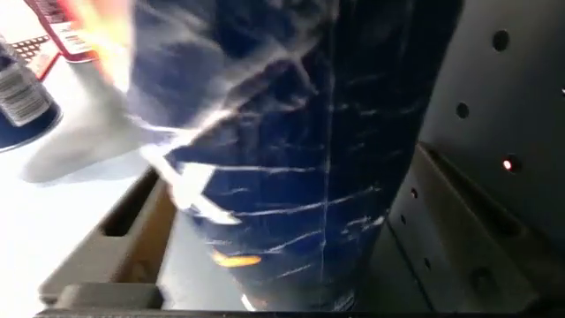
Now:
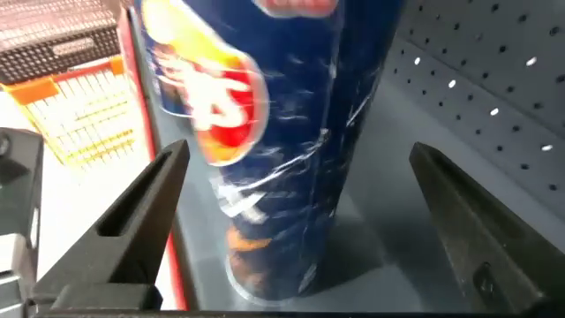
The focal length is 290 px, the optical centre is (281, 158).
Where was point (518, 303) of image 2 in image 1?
on the gripper
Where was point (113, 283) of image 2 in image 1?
on the gripper
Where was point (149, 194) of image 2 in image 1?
on the gripper
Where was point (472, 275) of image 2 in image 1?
on the gripper
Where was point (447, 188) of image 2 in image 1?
on the gripper
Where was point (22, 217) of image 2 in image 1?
out of view
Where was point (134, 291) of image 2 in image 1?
on the gripper
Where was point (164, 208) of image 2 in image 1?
on the gripper
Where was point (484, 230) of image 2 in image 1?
on the gripper
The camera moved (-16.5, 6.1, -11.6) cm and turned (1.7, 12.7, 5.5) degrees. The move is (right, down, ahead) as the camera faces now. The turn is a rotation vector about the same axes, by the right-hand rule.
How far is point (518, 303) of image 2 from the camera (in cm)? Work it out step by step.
Match in image 1: it moves with the camera, so can't triangulate
Estimated depth ~ 6.6 cm
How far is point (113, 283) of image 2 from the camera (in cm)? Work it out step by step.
Match in image 1: it moves with the camera, so can't triangulate
Estimated depth ~ 6.5 cm
